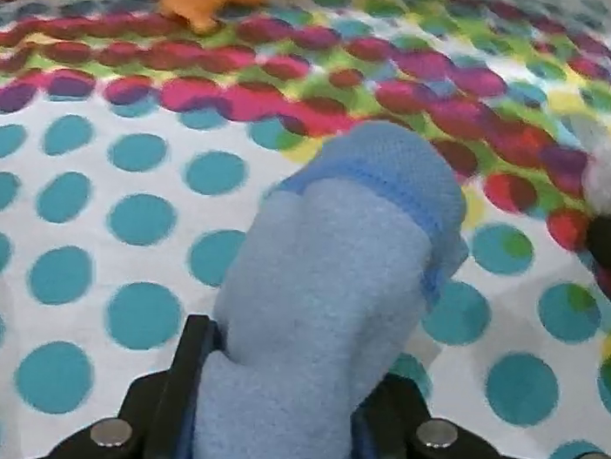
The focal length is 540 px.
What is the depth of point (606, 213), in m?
0.169
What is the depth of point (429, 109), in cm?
23.6
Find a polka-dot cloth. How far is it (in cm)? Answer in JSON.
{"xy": [89, 158], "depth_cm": 21.2}
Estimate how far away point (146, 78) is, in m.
0.254
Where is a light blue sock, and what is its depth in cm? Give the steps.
Location: (355, 245)
Edge pixels: (216, 302), (378, 379)
Apparent size = √((378 − 216)² + (379 − 302)²) = 179 px
Physical size ≈ 3.3 cm
Depth = focal length × physical size ÷ apparent size = 540 × 3.3 ÷ 179 = 10.0 cm
